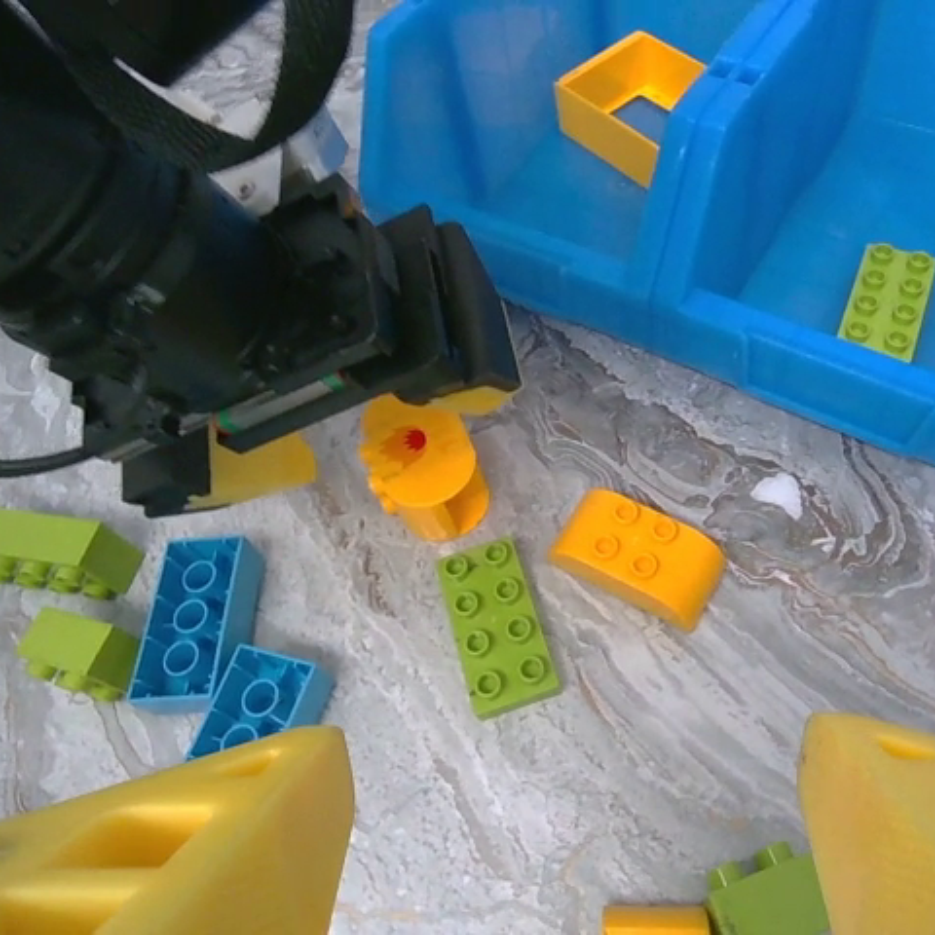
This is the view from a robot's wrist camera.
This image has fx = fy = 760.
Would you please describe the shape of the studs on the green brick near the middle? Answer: The studs are round.
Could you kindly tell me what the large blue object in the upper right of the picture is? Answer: It is a plastic storage bin with open compartments.
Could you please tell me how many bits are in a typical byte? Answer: Eight bits.
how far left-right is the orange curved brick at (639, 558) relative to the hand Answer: 2.7 cm right
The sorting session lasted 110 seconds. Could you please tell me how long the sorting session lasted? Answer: The sorting session lasted 110 seconds.
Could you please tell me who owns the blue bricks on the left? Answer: Can't tell from the photo.
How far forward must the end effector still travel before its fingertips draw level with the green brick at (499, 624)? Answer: 16.1 cm
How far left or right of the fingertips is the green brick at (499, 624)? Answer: 2.5 cm left
